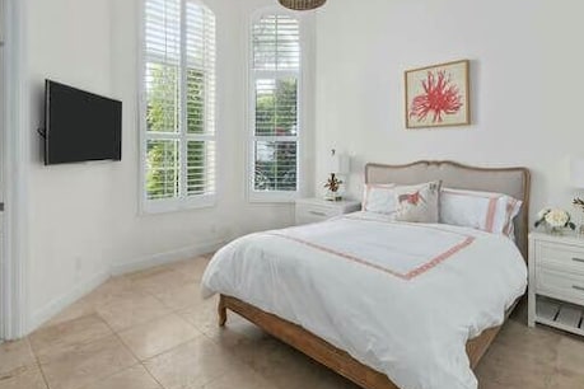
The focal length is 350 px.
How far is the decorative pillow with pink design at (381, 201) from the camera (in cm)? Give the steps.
Edge pixels: (362, 199), (396, 199)
Actual span ≈ 32.5 cm
Span in the image = 396 - 362 = 34 px
Distance from the camera = focal length * actual span / span in the image = 350 * 32.5 / 34 = 334.6 cm
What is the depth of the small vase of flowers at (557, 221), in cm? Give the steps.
Edge pixels: (534, 224), (576, 225)
Actual span ≈ 30.7 cm
Span in the image = sqrt((576 - 534)^2 + (225 - 224)^2) = 42 px
Distance from the camera = focal length * actual span / span in the image = 350 * 30.7 / 42 = 255.8 cm
